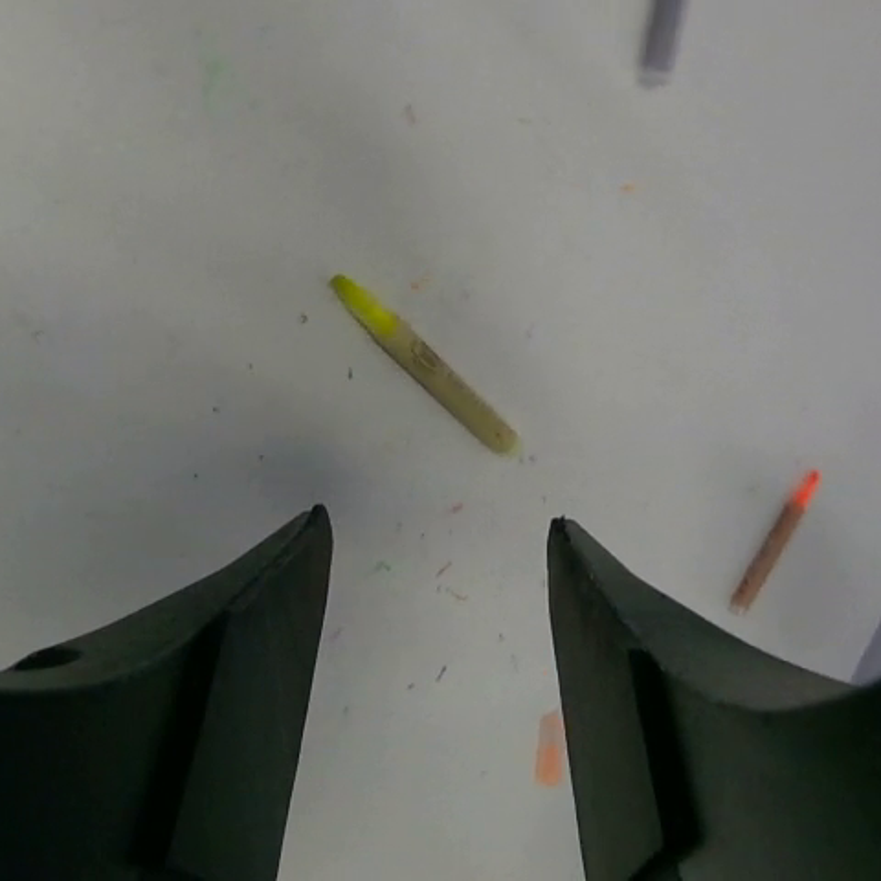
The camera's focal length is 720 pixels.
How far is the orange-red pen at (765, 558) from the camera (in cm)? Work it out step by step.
Physical span ≈ 10.9 cm
Endpoints: (734, 612), (818, 470)
Span in the image = sqrt((818 - 734)^2 + (612 - 470)^2) = 165 px
Distance = focal length * physical span / span in the image = 720 * 10.9 / 165 = 47.6 cm
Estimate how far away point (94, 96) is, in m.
0.183
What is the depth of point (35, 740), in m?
0.049
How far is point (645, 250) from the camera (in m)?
0.317
